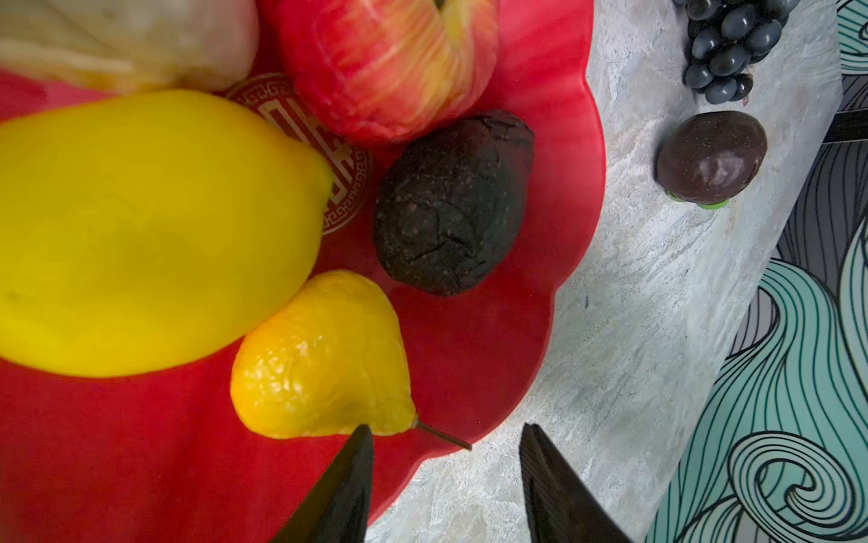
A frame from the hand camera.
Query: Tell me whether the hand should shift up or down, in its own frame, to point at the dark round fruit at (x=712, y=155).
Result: To aim directly at the dark round fruit at (x=712, y=155), the end effector must shift, in its own frame, up.
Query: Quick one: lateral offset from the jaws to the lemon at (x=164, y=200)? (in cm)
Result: Looks like 5.9 cm to the left.
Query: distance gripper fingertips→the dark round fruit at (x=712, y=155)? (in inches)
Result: Around 9.6 in to the dark round fruit at (x=712, y=155).
